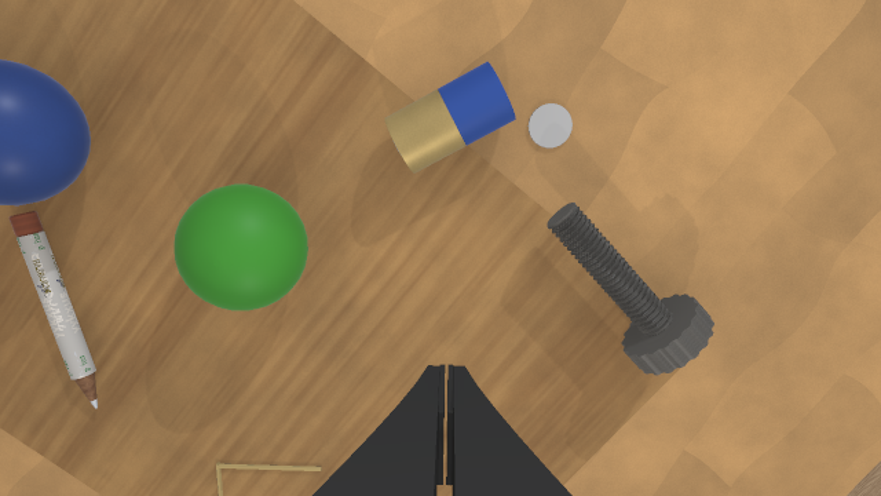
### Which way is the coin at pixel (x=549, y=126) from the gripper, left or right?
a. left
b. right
b. right

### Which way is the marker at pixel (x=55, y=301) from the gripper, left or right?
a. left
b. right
a. left

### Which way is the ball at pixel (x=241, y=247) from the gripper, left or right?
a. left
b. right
a. left

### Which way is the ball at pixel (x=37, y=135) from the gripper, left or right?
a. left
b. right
a. left

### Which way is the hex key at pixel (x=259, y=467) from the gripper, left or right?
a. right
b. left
b. left

